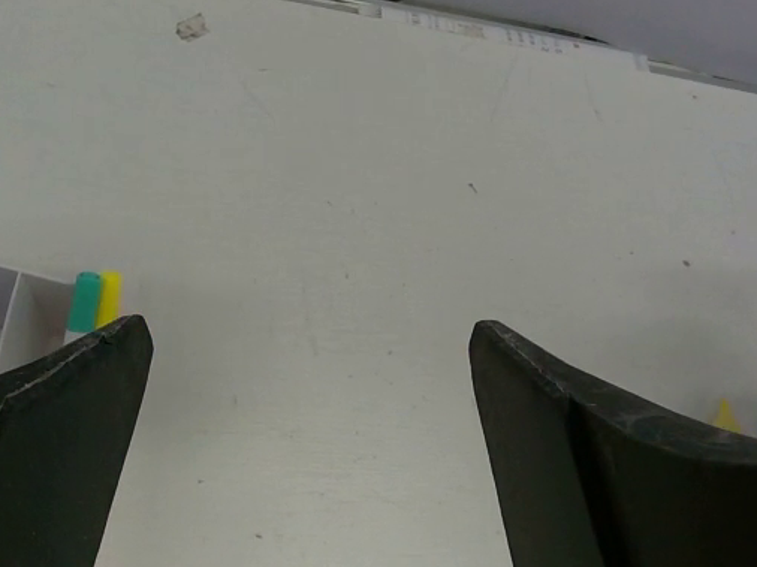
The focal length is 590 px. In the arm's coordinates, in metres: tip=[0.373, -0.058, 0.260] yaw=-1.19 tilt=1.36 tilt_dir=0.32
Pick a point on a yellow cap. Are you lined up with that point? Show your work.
Yellow cap: pixel (111, 289)
Where the gripper would land, going straight down: (219, 463)
Offset right in the picture ≈ -0.069 m
Offset up in the picture ≈ 0.072 m
Picture right, in the arm's axes = (cos(yaw), sin(yaw)) = (cos(-1.19), sin(-1.19)) = (0.372, -0.928)
Picture up, in the arm's axes = (-sin(yaw), cos(yaw)) = (0.928, 0.372)
Move = offset right * picture right + offset up * picture up = -0.069 * (0.372, -0.928) + 0.072 * (0.928, 0.372) = (0.041, 0.091) m
New position = tip + move = (0.373, -0.058) + (0.041, 0.091) = (0.414, 0.033) m
Length of the move = sqrt(0.041^2 + 0.091^2) = 0.100 m
Lined up (within 0.02 m)? 0.100 >= 0.02, so no
